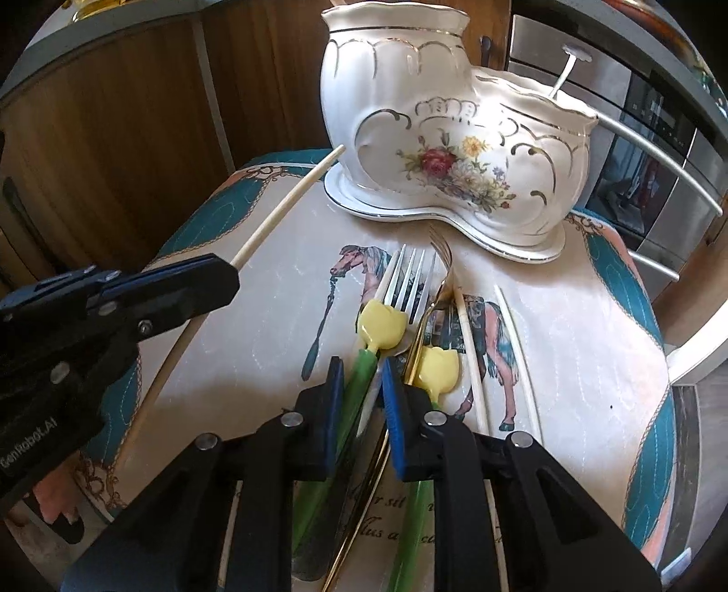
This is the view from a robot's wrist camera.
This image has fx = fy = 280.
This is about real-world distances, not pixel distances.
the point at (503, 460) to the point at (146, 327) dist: 0.113 metres
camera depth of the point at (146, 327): 0.068 metres
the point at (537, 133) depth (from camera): 0.098 metres
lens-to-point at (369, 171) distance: 0.157 metres
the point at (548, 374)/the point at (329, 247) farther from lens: the point at (329, 247)
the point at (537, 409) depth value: 0.117 metres
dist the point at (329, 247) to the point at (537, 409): 0.164 metres
